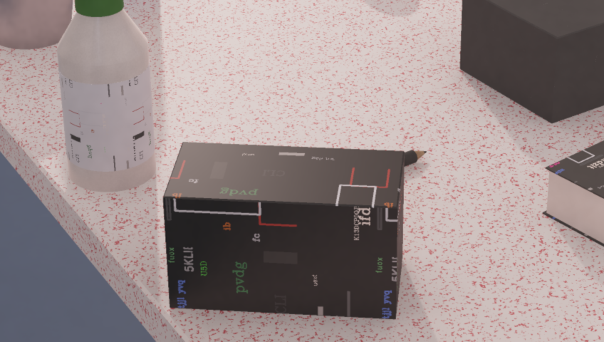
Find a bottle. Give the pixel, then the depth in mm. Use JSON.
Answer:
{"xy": [106, 98], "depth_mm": 1052}

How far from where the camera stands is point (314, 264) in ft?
3.098

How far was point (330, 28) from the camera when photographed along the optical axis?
1292mm

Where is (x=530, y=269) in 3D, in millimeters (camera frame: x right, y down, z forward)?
(133, 58, 1000)

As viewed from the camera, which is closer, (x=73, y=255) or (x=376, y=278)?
(x=376, y=278)

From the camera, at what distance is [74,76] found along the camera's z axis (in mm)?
1049

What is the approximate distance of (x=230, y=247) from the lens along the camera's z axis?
0.945 meters

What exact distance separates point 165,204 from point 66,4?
373 mm

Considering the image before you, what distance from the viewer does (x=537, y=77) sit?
45.38 inches

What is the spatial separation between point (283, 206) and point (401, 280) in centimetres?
10.3

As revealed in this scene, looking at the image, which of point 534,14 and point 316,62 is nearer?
point 534,14

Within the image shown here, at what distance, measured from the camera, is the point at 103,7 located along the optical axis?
3.400 feet

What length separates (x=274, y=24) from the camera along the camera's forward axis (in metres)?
1.299

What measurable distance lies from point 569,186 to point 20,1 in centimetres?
44.3

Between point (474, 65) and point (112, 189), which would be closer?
point (112, 189)

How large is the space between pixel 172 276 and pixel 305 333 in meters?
0.081

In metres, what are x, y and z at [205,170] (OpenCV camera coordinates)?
(-0.054, 0.000, 0.958)

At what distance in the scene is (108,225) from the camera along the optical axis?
104.9 cm
